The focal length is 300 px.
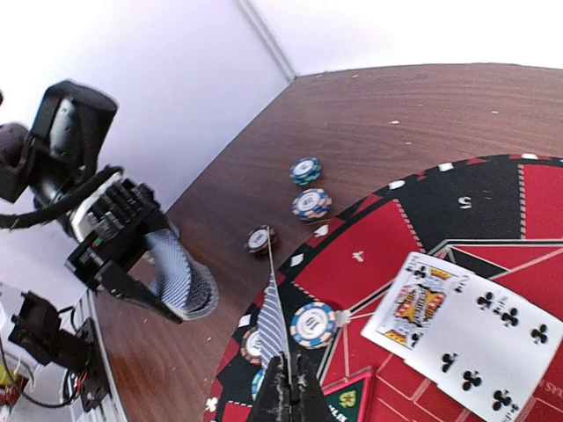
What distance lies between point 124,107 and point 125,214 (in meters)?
0.487

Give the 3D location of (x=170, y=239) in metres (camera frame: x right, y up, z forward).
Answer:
(-0.088, -0.024, 0.216)

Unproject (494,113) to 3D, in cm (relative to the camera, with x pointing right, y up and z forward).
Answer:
(25.6, 11.6, 29.1)

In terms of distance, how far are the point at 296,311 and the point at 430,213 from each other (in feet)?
0.512

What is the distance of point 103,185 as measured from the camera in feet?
0.519

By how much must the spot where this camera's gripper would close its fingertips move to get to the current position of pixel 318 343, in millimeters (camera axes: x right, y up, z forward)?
(25, -53, 129)

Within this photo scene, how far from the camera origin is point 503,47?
33.3cm

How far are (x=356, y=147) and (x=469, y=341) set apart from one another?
0.284 m

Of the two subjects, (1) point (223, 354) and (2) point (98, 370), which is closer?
(1) point (223, 354)

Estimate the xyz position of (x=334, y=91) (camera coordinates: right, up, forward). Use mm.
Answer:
(94, 223, 538)

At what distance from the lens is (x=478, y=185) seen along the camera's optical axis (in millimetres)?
247

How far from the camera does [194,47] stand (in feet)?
1.920

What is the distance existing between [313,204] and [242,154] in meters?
0.268

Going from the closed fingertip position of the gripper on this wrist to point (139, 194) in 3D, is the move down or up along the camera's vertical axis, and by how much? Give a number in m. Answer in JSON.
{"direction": "up", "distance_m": 0.063}

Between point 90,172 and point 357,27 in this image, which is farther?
point 357,27

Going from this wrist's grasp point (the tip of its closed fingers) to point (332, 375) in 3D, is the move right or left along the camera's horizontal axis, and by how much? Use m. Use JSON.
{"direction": "right", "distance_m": 0.035}

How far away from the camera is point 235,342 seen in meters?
0.277

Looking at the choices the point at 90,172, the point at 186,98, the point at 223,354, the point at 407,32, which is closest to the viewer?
the point at 90,172

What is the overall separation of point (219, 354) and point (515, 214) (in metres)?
0.314

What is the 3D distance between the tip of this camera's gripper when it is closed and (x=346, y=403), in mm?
135

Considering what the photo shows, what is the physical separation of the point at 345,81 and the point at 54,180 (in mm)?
519

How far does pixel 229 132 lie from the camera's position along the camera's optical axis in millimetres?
693

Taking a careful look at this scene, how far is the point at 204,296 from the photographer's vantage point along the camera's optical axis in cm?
20.8

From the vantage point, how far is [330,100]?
52.2 cm

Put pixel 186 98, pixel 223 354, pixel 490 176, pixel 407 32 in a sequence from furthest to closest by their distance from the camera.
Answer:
pixel 186 98, pixel 407 32, pixel 223 354, pixel 490 176

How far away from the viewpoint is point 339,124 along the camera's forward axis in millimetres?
447

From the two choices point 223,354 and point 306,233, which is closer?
point 223,354
